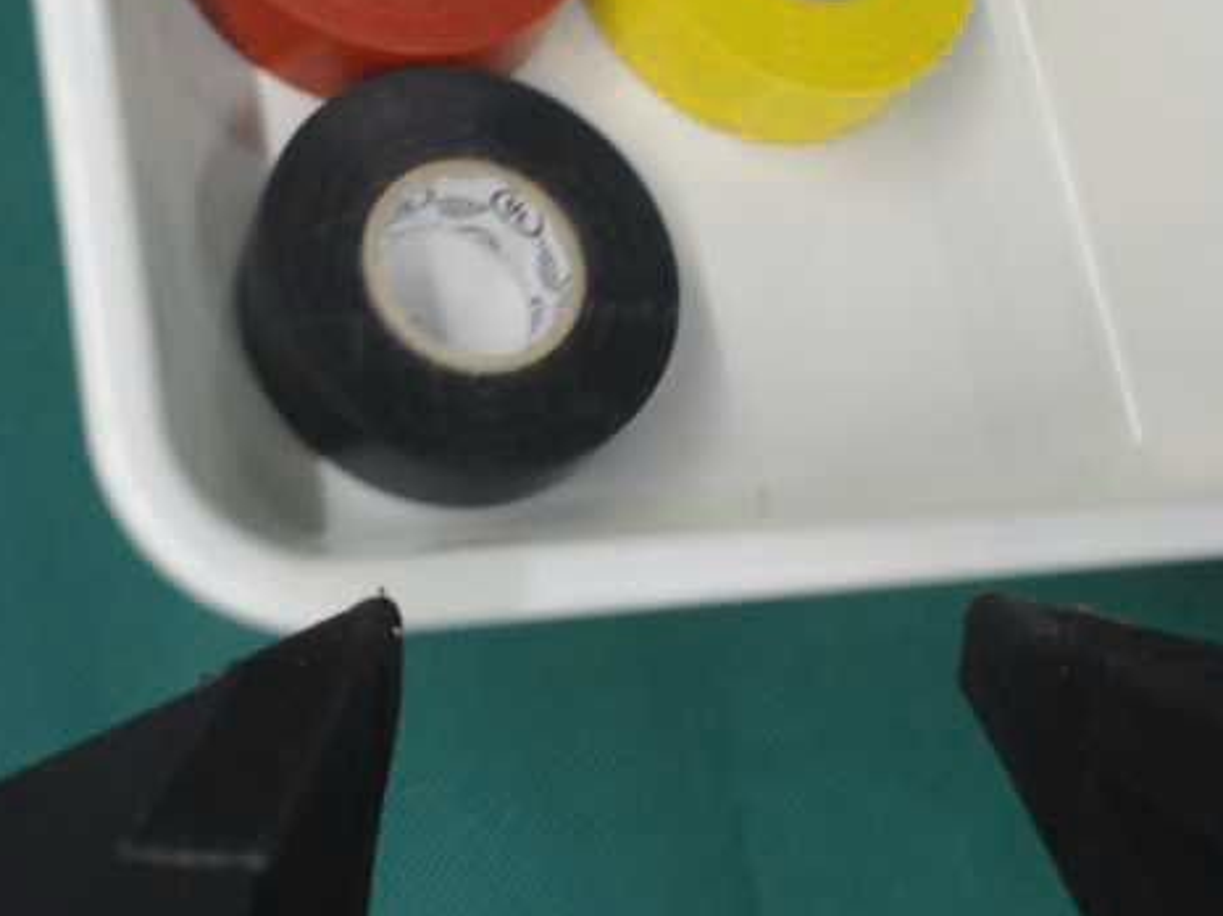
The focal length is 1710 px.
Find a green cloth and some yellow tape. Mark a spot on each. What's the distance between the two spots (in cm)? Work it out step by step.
Green cloth: at (716, 877), depth: about 27.9 cm
Yellow tape: at (787, 61), depth: about 29.9 cm
Offset across the image: about 14.0 cm
Depth offset = 29.9 - 27.9 = 2.0 cm
Distance = sqrt(offset across the image^2 + depth offset^2) = sqrt(14.0^2 + 2.0^2) = 14.1 cm
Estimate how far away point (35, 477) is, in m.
0.267
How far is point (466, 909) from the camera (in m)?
0.266
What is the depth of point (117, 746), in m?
0.106
